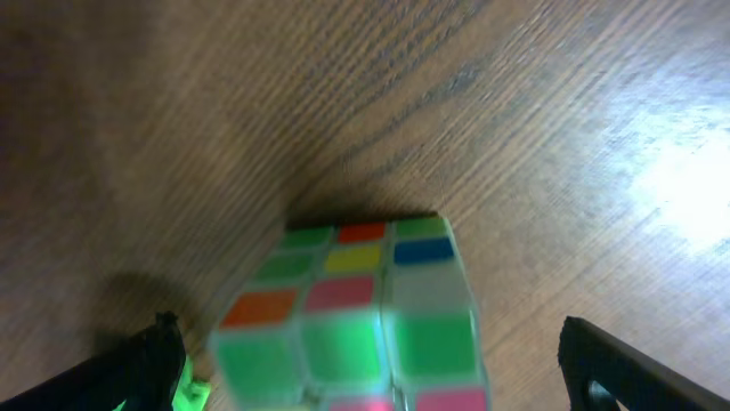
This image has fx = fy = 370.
The picture puts the multicoloured puzzle cube at 346,336 at a depth of 3.0 in.
I need to move sideways to line up with the multicoloured puzzle cube at 346,336, and the move is 0.1 in left.
Pointing the TCP at the multicoloured puzzle cube at 346,336 means moving it in the image up.
